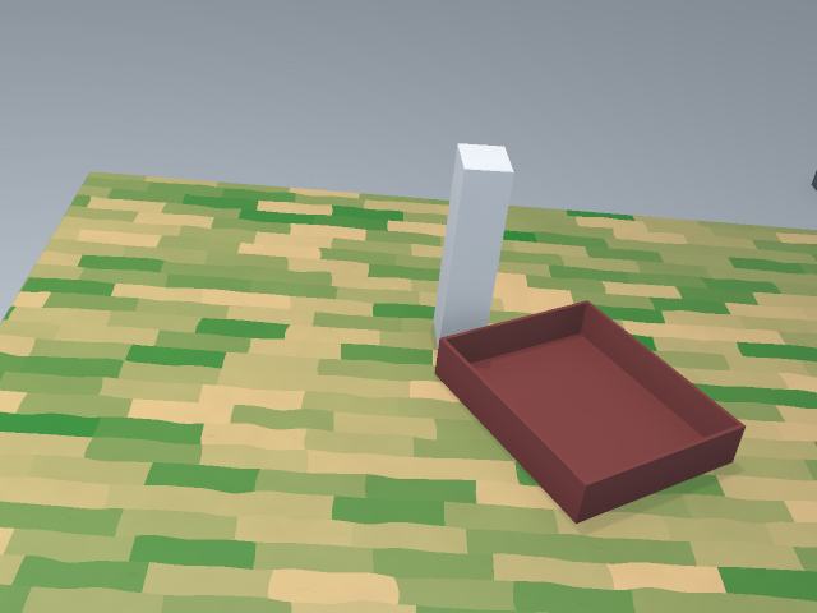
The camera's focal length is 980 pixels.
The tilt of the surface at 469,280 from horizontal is 90 deg.
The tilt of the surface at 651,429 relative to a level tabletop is 0 deg.
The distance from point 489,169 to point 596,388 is 0.204 m.
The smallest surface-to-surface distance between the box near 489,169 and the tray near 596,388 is 0.007 m.
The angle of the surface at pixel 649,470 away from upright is 0 deg.
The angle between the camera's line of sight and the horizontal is 32 deg.
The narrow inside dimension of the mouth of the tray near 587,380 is 0.146 m.
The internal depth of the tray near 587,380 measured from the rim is 0.032 m.
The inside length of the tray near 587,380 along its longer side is 0.178 m.
